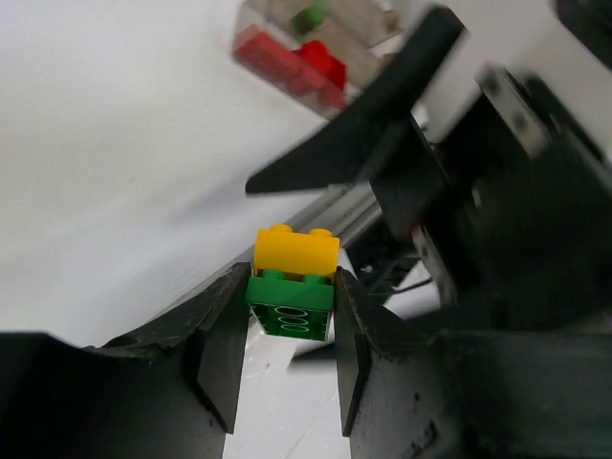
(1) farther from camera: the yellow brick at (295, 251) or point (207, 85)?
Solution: point (207, 85)
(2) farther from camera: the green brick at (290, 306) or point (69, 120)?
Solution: point (69, 120)
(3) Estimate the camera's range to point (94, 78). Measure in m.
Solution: 0.300 m
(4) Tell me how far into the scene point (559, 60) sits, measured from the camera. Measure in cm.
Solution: 56.1 cm
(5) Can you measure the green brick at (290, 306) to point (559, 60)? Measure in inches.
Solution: 25.4 in
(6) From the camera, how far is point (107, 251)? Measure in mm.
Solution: 296 mm
